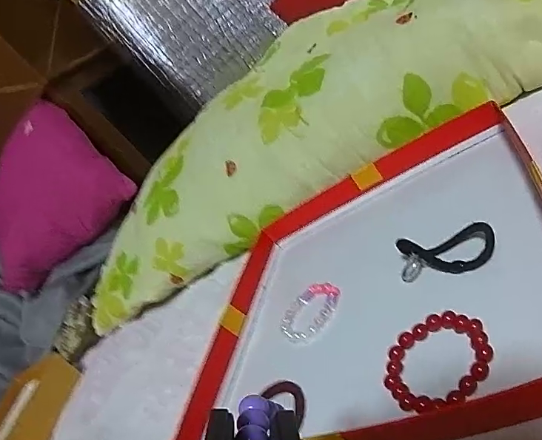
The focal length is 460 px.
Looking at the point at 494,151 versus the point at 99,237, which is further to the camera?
the point at 99,237

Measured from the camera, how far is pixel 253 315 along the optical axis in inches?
15.65

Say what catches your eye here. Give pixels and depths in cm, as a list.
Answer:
- tray (483, 412): 16.5 cm

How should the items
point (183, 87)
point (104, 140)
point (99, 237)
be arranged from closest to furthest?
point (99, 237), point (104, 140), point (183, 87)

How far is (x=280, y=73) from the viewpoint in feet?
1.939

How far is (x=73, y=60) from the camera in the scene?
41.23 inches

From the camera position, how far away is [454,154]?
37.3 centimetres

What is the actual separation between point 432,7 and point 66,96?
884 millimetres

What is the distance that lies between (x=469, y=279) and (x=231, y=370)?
0.200m

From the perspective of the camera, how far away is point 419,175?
1.264 ft

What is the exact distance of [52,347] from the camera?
74.3 centimetres

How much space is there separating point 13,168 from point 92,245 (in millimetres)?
303

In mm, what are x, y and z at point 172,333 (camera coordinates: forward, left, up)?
(514, 116, -133)

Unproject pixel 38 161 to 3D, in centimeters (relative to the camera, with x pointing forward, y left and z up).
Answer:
(92.3, 51.3, 14.9)

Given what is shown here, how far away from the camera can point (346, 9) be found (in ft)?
2.144

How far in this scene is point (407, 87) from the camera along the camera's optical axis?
41.3cm

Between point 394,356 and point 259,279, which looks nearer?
point 394,356

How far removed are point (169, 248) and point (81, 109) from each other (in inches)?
24.50
